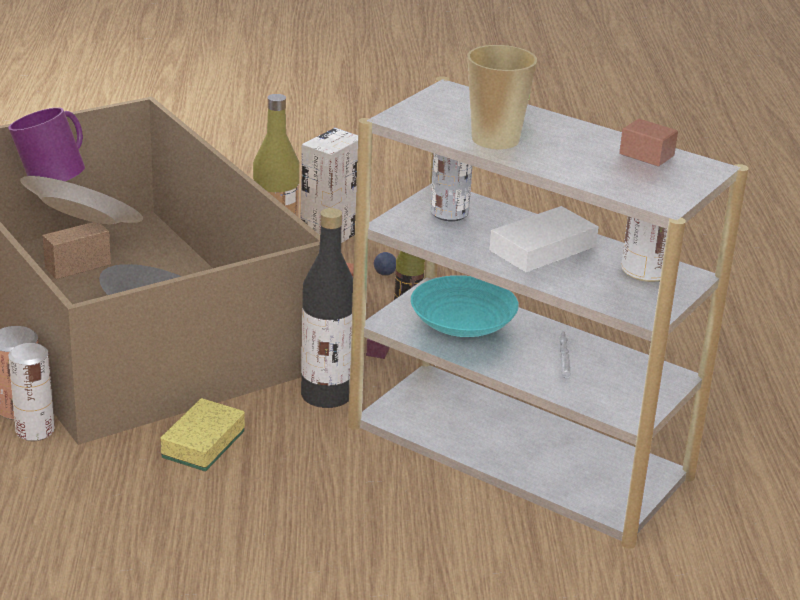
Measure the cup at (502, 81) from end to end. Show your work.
Real span: about 13.1 cm
Edge pixels: (502, 45), (502, 148)
Span in pixels = 148 - 45 = 103 px
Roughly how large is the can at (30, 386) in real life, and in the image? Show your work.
Real span: about 14.1 cm
Edge pixels: (27, 343), (35, 440)
Span in pixels = sqrt((35 - 27)^2 + (440 - 343)^2) = 97 px
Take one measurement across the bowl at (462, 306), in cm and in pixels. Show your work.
Real span: about 14.8 cm
Edge pixels: (412, 306), (518, 306)
Span in pixels = 518 - 412 = 106 px
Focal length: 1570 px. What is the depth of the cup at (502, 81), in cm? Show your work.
Depth = focal length * real span / span in pixels = 1570 * 13.1 / 103 = 199.7 cm
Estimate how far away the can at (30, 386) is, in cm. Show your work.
Depth = focal length * real span / span in pixels = 1570 * 14.1 / 97 = 228.2 cm
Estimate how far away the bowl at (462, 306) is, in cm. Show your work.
Depth = focal length * real span / span in pixels = 1570 * 14.8 / 106 = 219.2 cm
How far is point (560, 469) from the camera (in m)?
2.16
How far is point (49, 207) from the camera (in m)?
2.68
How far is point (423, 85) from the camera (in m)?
3.37
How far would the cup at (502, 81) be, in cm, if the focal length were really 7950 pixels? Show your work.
Depth = focal length * real span / span in pixels = 7950 * 13.1 / 103 = 1011.1 cm
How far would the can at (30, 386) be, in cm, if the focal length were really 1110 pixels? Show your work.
Depth = focal length * real span / span in pixels = 1110 * 14.1 / 97 = 161.4 cm
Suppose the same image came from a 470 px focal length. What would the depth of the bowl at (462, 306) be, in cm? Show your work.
Depth = focal length * real span / span in pixels = 470 * 14.8 / 106 = 65.6 cm
